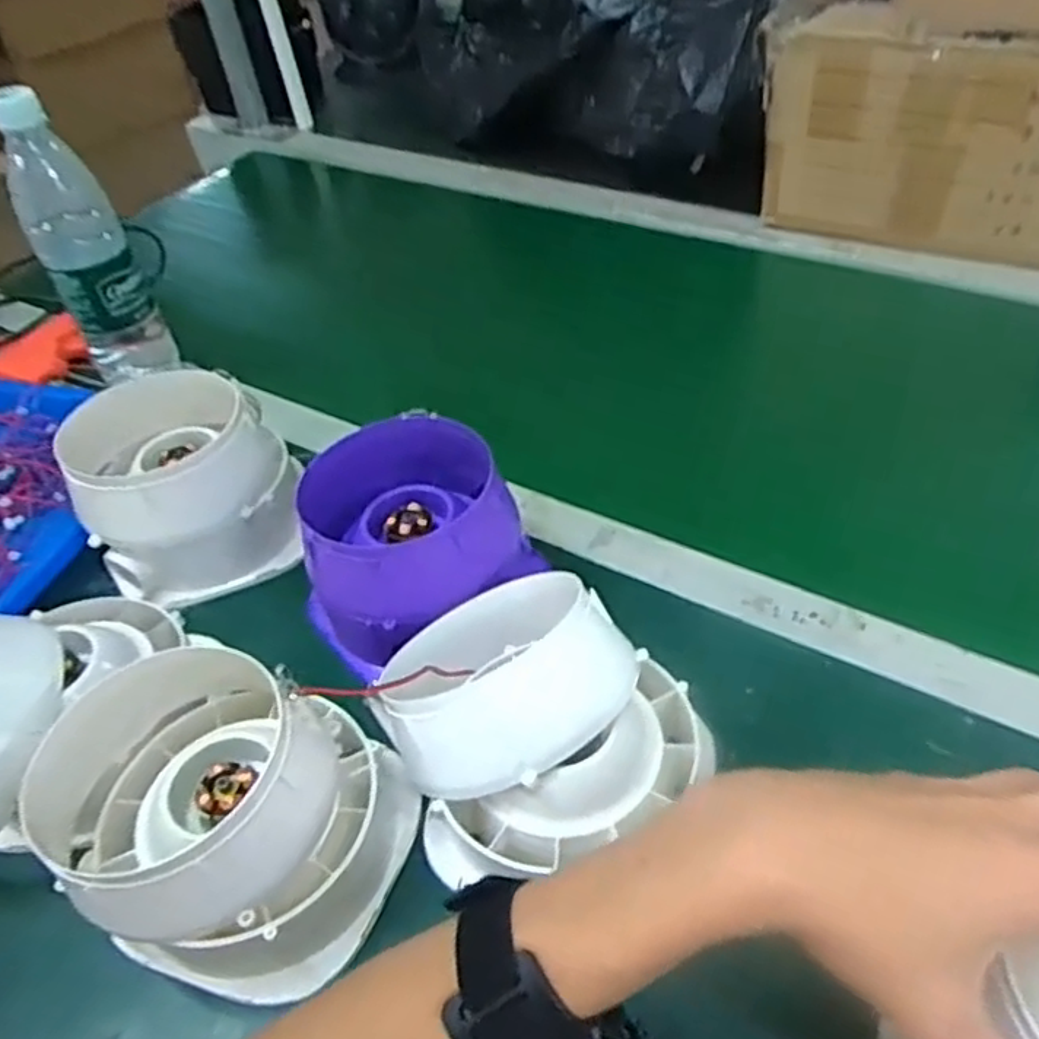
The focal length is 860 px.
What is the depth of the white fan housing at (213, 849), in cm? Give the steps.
Opposite edges: (50, 728), (379, 914)
True span ≈ 18.1 cm
Span in the image = √((379 − 50)² + (914 − 728)²) = 378 px
Distance = focal length × true span / span in the image = 860 × 18.1 / 378 = 41.2 cm
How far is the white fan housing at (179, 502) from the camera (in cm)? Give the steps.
Opposite edges: (144, 375), (226, 596)
True span ≈ 16.3 cm
Span in the image = √((226 − 144)² + (596 − 375)²) = 236 px
Distance = focal length × true span / span in the image = 860 × 16.3 / 236 = 59.4 cm
